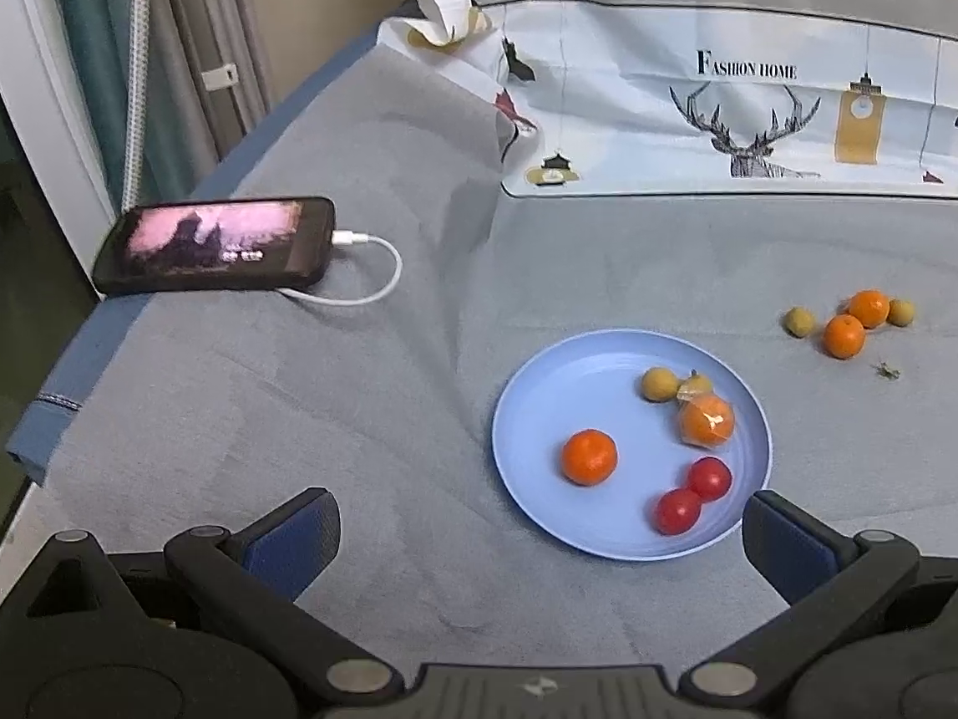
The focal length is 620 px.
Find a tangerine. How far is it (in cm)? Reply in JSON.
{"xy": [590, 455], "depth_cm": 40.8}
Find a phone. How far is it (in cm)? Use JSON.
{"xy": [215, 242], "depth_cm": 34.5}
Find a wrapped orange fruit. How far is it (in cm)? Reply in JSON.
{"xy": [705, 419], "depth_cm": 42.5}
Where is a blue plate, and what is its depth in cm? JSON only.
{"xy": [545, 395], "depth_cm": 46.5}
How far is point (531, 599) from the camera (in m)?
0.360
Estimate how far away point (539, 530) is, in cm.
39.4
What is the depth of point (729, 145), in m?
0.717
